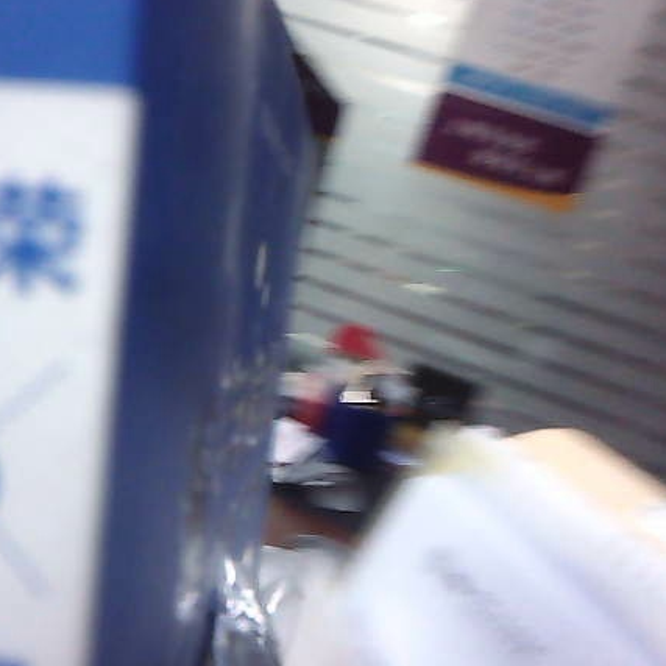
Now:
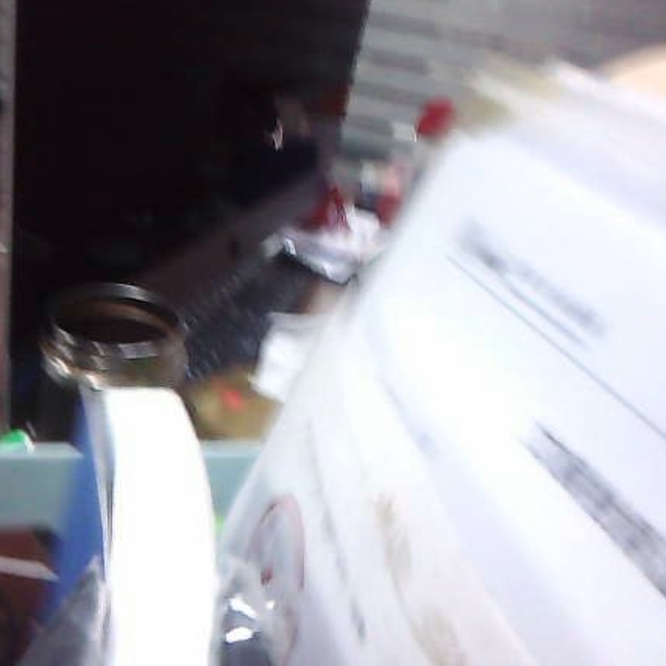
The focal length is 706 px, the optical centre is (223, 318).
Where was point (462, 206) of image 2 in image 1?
[431, 533]
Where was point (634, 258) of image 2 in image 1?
[548, 606]
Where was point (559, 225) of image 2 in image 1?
[500, 568]
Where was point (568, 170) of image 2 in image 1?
[504, 529]
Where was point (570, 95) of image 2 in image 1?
[503, 472]
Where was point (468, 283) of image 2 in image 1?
[438, 595]
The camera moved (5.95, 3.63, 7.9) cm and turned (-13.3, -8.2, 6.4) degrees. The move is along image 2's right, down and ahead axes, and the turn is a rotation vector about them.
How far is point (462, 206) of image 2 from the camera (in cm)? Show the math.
In image 1: (431, 533)
Lens distortion: small
Without the rotation = (431, 533) rotated by (13.3, 8.2, -6.4) degrees = (550, 340)
Parallax in y = 340 - 206 = 134 px
Pixels from centre = 340 - 318 = 22 px
Depth = (focal length * move down - pixels from centre * move ahead) / parallax = (706 * 3.63 - 22 * 7.9) / 134 = (2562.78 - 173.8) / 134 = 2388.98 / 134 = 17.8 cm
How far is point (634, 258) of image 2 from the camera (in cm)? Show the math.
In image 1: (548, 606)
Lens distortion: small
Without the rotation = (548, 606) rotated by (13.3, 8.2, -6.4) degrees = (678, 400)
Parallax in y = 400 - 258 = 142 px
Pixels from centre = 400 - 318 = 82 px
Depth = (focal length * move down - pixels from centre * move ahead) / parallax = (706 * 3.63 - 82 * 7.9) / 142 = (2562.78 - 647.8) / 142 = 1914.98 / 142 = 13.5 cm
